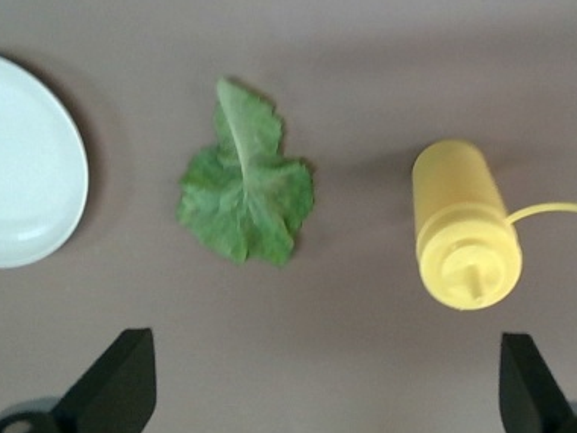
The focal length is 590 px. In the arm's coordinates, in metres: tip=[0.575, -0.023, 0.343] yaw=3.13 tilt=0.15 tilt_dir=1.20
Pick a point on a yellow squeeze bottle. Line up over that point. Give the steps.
Yellow squeeze bottle: at (468, 251)
Where the gripper would land: (376, 101)
Error right in the picture ≈ 0.059 m
Error up in the picture ≈ -0.055 m
Picture right, in the arm's axes = (cos(yaw), sin(yaw)) = (cos(3.13), sin(3.13)) = (-1.000, 0.012)
Picture up, in the arm's axes = (-sin(yaw), cos(yaw)) = (-0.012, -1.000)
Move = error right * picture right + error up * picture up = 0.059 * (-1.000, 0.012) + (-0.055) * (-0.012, -1.000) = (-0.058, 0.056) m
New position = tip + move = (0.575, -0.023) + (-0.058, 0.056) = (0.517, 0.033) m
Length of the move = sqrt((-0.058)^2 + 0.056^2) = 0.081 m
Lined up to begin with (within 0.02 m)? 0.081 >= 0.02, so no
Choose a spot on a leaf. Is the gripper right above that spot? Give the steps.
Leaf: at (245, 205)
Where the gripper would land: (376, 101)
Error right in the picture ≈ -0.116 m
Error up in the picture ≈ -0.090 m
Picture right, in the arm's axes = (cos(yaw), sin(yaw)) = (cos(3.13), sin(3.13)) = (-1.000, 0.012)
Picture up, in the arm's axes = (-sin(yaw), cos(yaw)) = (-0.012, -1.000)
Move = error right * picture right + error up * picture up = -0.116 * (-1.000, 0.012) + (-0.090) * (-0.012, -1.000) = (0.117, 0.089) m
New position = tip + move = (0.575, -0.023) + (0.117, 0.089) = (0.692, 0.066) m
Length of the move = sqrt(0.117^2 + 0.089^2) = 0.147 m
Lined up (within 0.02 m)? 0.147 >= 0.02, so no
